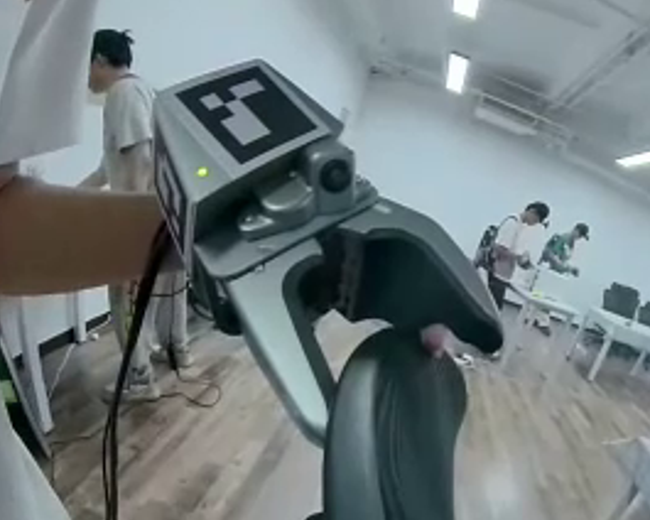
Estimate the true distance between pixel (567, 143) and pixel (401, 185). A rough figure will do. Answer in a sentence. Measured point to point, pixel (567, 143) and pixel (401, 185) are 2.5 m apart.
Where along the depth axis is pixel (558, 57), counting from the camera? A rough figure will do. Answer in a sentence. The depth of pixel (558, 57) is 3.6 m.
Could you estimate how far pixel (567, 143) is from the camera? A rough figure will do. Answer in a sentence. From where the picture was taken, pixel (567, 143) is about 4.7 m away.
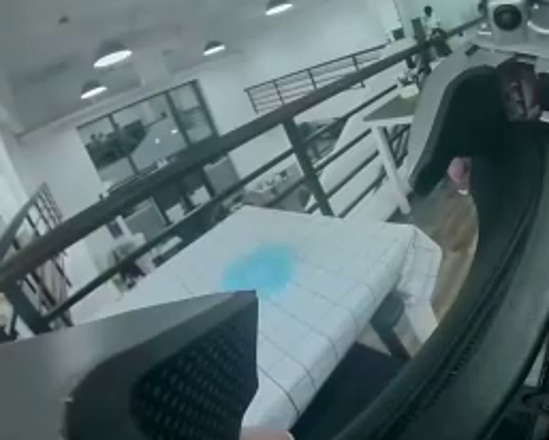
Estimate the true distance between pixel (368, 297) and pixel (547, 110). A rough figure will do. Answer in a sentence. Measured point to point, pixel (368, 297) and pixel (547, 110) are 0.5 m apart.
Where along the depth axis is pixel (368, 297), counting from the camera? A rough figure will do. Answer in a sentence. The depth of pixel (368, 297) is 0.6 m.
